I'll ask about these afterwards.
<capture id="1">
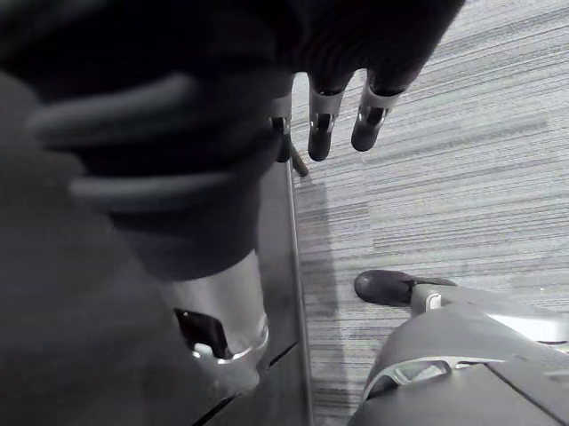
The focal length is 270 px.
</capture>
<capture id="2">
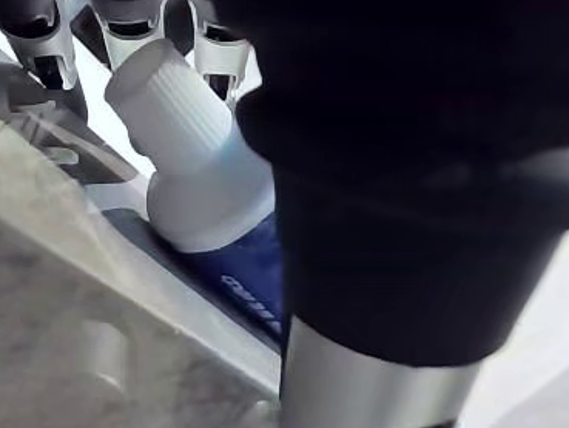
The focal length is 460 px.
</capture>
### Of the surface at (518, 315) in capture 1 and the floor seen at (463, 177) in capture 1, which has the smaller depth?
surface at (518, 315) in capture 1

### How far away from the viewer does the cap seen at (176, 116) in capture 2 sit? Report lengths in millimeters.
116

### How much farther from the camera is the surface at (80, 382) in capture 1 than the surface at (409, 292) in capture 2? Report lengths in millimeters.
39

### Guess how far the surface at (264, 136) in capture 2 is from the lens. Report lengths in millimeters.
62

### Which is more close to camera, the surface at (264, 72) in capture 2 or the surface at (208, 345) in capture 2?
surface at (264, 72) in capture 2

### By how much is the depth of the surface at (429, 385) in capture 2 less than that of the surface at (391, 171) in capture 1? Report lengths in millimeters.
542

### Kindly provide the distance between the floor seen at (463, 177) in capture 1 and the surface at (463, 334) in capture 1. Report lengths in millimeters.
536

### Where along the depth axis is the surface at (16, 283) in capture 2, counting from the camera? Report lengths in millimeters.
63

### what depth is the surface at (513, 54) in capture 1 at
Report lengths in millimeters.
575

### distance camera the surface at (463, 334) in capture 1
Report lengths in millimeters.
137

